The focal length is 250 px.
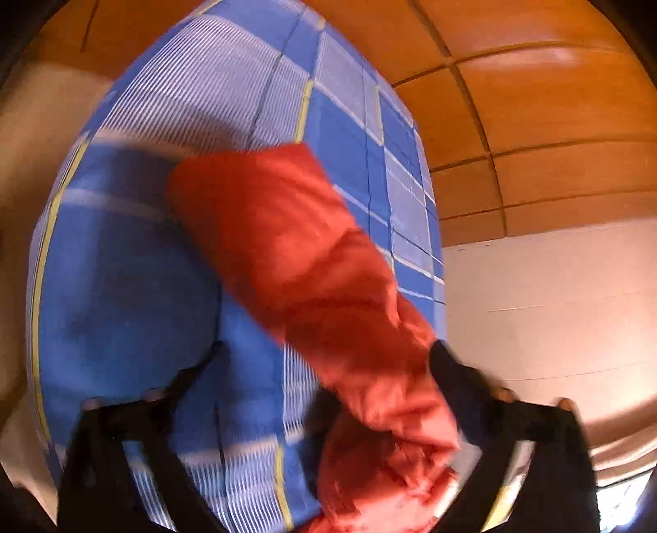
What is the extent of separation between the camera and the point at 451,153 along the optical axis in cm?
67.7

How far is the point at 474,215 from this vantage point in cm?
103.1

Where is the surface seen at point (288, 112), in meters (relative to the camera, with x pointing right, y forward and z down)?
(-0.032, 0.173, -0.131)

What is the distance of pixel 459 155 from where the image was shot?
0.671 m

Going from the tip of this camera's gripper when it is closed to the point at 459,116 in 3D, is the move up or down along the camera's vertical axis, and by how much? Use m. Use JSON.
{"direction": "up", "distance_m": 0.466}

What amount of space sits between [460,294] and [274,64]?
1.434 m

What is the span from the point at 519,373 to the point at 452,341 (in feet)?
1.469

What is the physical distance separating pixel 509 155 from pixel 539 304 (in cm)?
84.5

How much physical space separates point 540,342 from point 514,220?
0.647m

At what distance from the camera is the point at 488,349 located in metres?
1.116

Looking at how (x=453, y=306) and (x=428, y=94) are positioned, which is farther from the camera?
(x=453, y=306)

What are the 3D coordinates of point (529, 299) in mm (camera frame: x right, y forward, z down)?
(1077, 1030, 134)

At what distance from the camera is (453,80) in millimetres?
412

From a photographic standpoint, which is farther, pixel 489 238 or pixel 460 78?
pixel 489 238

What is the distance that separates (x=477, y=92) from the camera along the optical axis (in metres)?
0.422

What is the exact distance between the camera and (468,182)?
31.66 inches

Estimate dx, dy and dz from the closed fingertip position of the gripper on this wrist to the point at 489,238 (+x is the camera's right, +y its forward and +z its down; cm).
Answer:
(93.2, 110.4, -24.1)

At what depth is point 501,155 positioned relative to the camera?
0.616m

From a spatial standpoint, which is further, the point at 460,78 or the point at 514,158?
the point at 514,158

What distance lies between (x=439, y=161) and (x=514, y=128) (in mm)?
293

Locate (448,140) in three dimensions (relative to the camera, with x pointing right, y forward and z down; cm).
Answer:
(36.5, 62.3, -40.4)

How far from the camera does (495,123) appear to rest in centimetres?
49.9

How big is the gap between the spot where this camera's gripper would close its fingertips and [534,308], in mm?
1404

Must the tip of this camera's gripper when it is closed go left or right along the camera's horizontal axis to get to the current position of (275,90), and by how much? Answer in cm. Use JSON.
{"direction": "left", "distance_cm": 4.2}

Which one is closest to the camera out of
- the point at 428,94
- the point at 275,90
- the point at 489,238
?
the point at 275,90

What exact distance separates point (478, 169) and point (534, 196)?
345 millimetres

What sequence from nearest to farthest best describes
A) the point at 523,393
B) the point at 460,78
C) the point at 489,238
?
the point at 460,78 < the point at 523,393 < the point at 489,238
